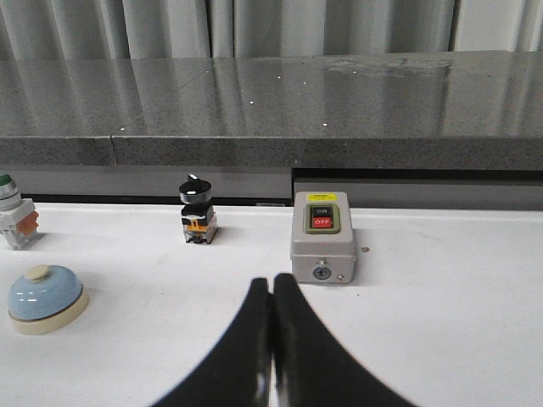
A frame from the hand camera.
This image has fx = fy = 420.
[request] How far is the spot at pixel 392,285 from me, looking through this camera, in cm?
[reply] Approximately 39 centimeters.
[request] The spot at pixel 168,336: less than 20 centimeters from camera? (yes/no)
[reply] No.
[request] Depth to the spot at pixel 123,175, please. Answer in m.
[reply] Approximately 0.55 meters.
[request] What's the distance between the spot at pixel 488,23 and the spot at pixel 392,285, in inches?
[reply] Approximately 34 inches.
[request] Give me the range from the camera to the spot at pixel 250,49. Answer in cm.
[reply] Approximately 108 centimeters.
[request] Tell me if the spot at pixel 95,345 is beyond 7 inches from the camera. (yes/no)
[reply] Yes.
